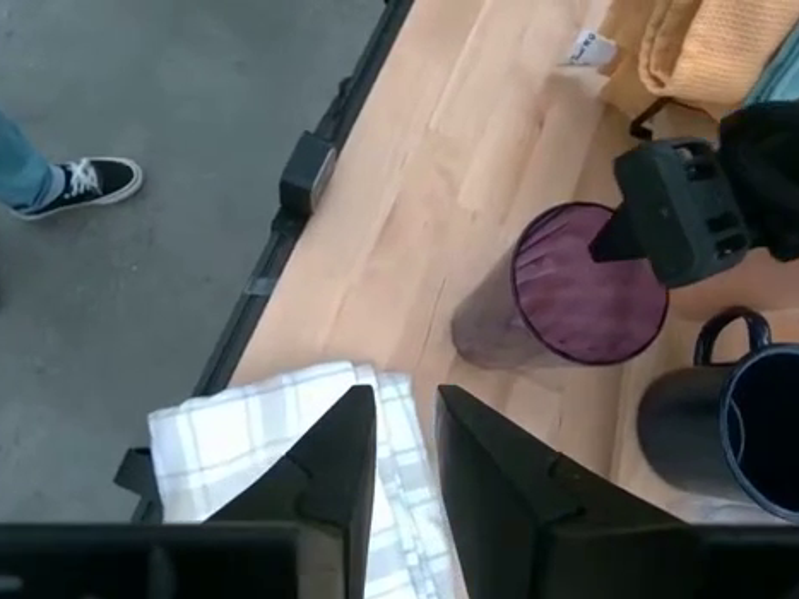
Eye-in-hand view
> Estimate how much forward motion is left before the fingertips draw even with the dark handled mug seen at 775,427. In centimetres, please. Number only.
23.5
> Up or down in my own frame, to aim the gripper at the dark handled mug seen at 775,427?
down
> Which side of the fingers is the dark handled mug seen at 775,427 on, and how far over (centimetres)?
right 27.7
